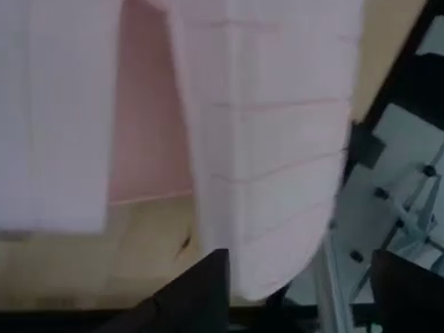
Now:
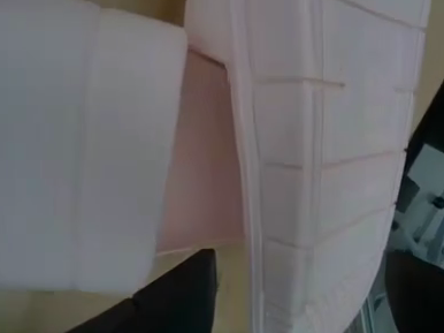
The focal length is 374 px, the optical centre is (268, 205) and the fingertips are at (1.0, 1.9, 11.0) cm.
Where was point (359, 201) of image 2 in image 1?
[303, 145]
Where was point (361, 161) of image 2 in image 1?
[302, 110]
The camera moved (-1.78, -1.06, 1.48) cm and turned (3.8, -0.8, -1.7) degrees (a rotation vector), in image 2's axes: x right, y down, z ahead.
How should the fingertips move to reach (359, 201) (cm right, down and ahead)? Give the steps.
In image 1: (303, 145)
Lens distortion: small
Without the rotation = (303, 145) rotated by (-3.8, 0.8, 1.7) degrees = (309, 171)
Parallax in x = 309 - 359 = -50 px
Pixels from centre = 309 - 268 = 41 px
Depth = (focal length * move right - pixels from centre * move ahead) / parallax = (374 * (-1.78) - 41 * 1.48) / (-50) = (-665.72 - 60.68) / (-50) = -726.4 / (-50) = 14.5 cm
Right of the camera = (x - centre x) * depth / focal length = (359 - 268) * 14.5 / 374 = 3.5 cm
Down from the camera = (y - centre y) * depth / focal length = (201 - 205) * 14.5 / 374 = -0.2 cm
From the fingertips = (right, down, depth) - fingertips = (3.5, -0.2, 14.5) - (1.0, 1.9, 11.0) = (2.5, -2.1, 3.5) cm
Would the fingertips close on that exact spot? no
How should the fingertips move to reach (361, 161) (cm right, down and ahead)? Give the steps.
In image 1: (302, 110)
Lens distortion: small
Without the rotation = (302, 110) rotated by (-3.8, 0.8, 1.7) degrees = (309, 137)
Parallax in x = 309 - 361 = -52 px
Pixels from centre = 309 - 268 = 41 px
Depth = (focal length * move right - pixels from centre * move ahead) / parallax = (374 * (-1.78) - 41 * 1.48) / (-52) = (-665.72 - 60.68) / (-52) = -726.4 / (-52) = 14.0 cm
Right of the camera = (x - centre x) * depth / focal length = (361 - 268) * 14.0 / 374 = 3.5 cm
Down from the camera = (y - centre y) * depth / focal length = (161 - 205) * 14.0 / 374 = -1.6 cm
From the fingertips = (right, down, depth) - fingertips = (3.5, -1.6, 14.0) - (1.0, 1.9, 11.0) = (2.5, -3.5, 3.0) cm
Would the fingertips close on that exact spot? no
